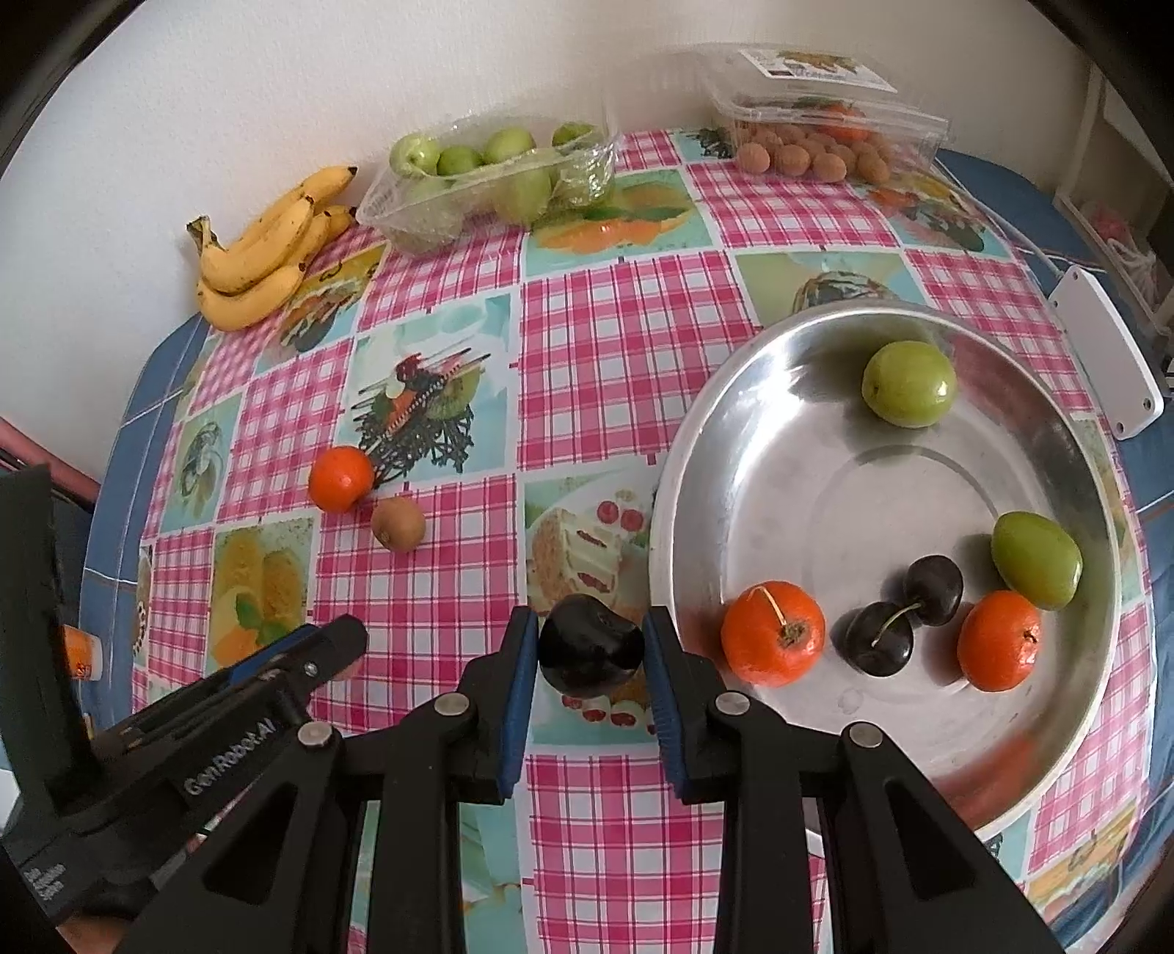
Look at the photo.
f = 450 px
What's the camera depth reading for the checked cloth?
The camera sees the checked cloth at a depth of 22.0 centimetres.
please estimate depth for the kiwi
The range from the camera to the kiwi is 18.6 centimetres.
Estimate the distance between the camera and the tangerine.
Looking through the camera, the tangerine is about 19.5 centimetres away.
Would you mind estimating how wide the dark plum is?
The dark plum is roughly 2.7 centimetres across.
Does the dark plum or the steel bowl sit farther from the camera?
In this photo, of the dark plum and the steel bowl, the more distant one is the steel bowl.
